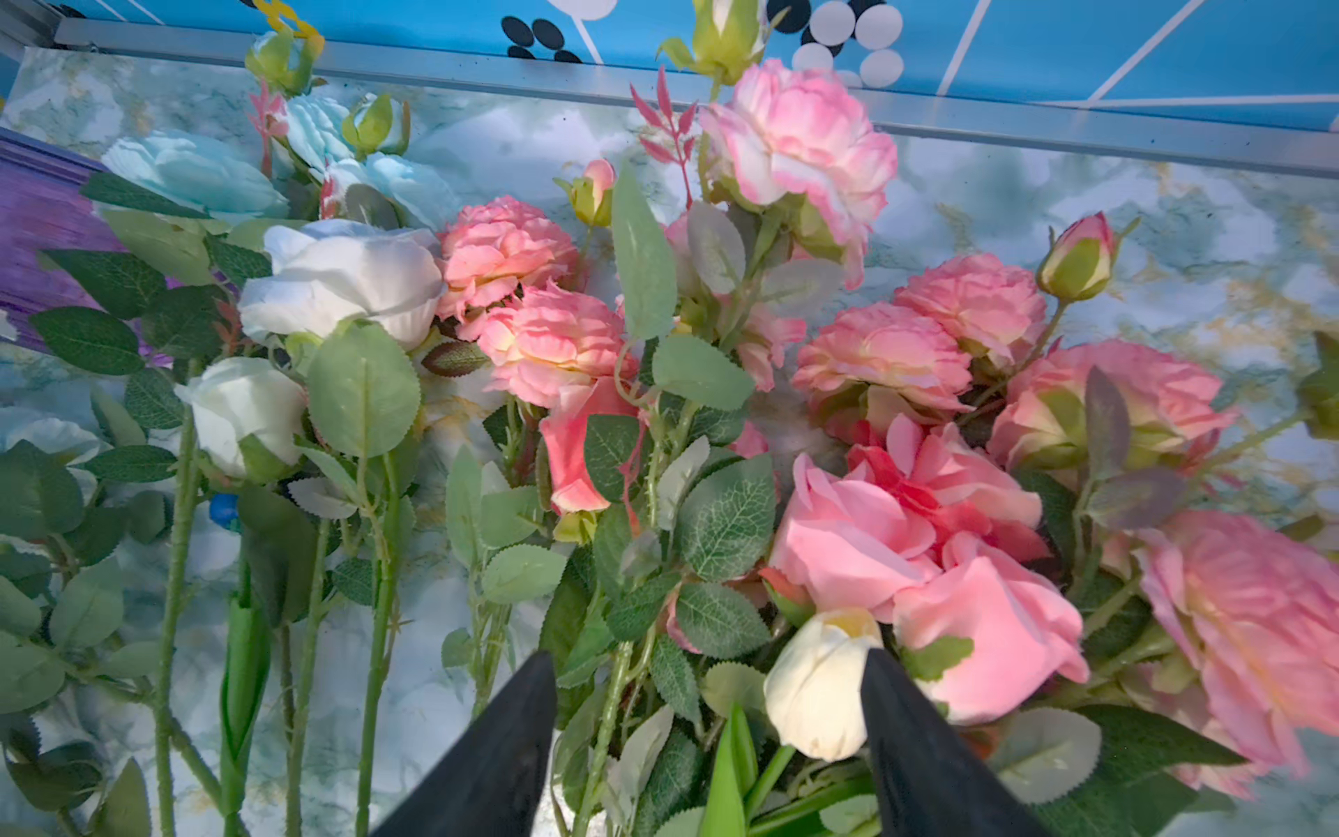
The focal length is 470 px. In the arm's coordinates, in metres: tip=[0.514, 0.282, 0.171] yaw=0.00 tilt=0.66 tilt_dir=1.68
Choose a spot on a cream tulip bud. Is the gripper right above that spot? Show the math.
Cream tulip bud: pixel (811, 690)
Going straight down, the gripper lands at: (717, 594)
Offset right in the picture ≈ 0.030 m
Offset up in the picture ≈ -0.020 m
Picture right, in the arm's axes = (cos(yaw), sin(yaw)) = (cos(0.00), sin(0.00)) = (1.000, 0.000)
Picture up, in the arm's axes = (-sin(yaw), cos(yaw)) = (0.000, 1.000)
Move = offset right · picture right + offset up · picture up = 0.030 · (1.000, 0.000) + (-0.020) · (0.000, 1.000) = (0.030, -0.020) m
Target = tip + move = (0.514, 0.282) + (0.030, -0.020) = (0.544, 0.262) m
Distance to move = √(0.030² + (-0.020)²) = 0.036 m
Lined up (within 0.02 m)? 0.036 ≥ 0.02, so no
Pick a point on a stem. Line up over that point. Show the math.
Stem: pixel (183, 513)
Going straight down, the gripper lands at: (717, 594)
Offset right in the picture ≈ -0.275 m
Offset up in the picture ≈ 0.026 m
Picture right, in the arm's axes = (cos(yaw), sin(yaw)) = (cos(0.00), sin(0.00)) = (1.000, 0.000)
Picture up, in the arm's axes = (-sin(yaw), cos(yaw)) = (0.000, 1.000)
Move = offset right · picture right + offset up · picture up = -0.275 · (1.000, 0.000) + 0.026 · (0.000, 1.000) = (-0.275, 0.026) m
Target = tip + move = (0.514, 0.282) + (-0.275, 0.026) = (0.239, 0.308) m
Distance to move = √((-0.275)² + 0.026²) = 0.276 m
Lined up before the move (within 0.02 m)? 0.276 ≥ 0.02, so no
